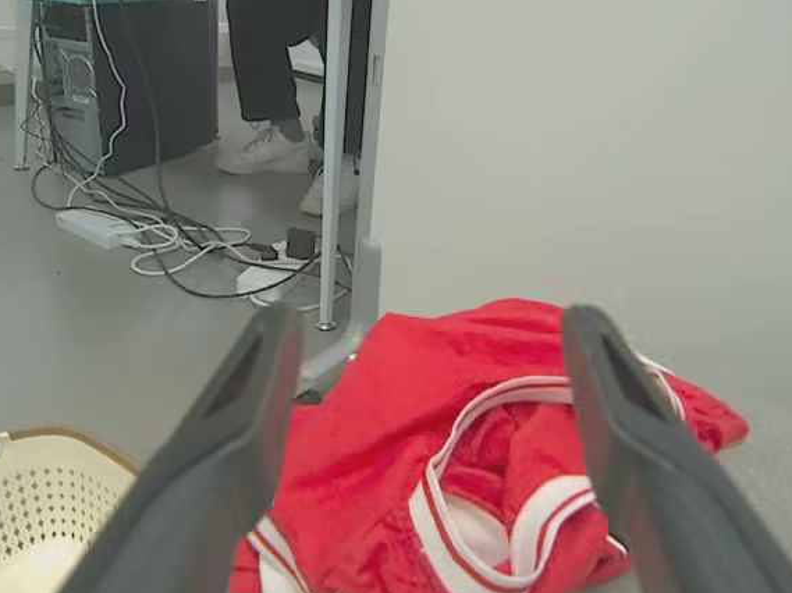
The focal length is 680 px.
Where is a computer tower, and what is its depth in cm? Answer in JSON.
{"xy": [84, 31], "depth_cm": 172.3}
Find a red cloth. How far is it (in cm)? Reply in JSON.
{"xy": [461, 543], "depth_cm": 26.5}
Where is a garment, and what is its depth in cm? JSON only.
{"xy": [276, 7], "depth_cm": 169.8}
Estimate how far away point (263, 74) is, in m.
1.81
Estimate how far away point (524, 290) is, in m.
0.94
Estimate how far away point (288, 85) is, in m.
1.81
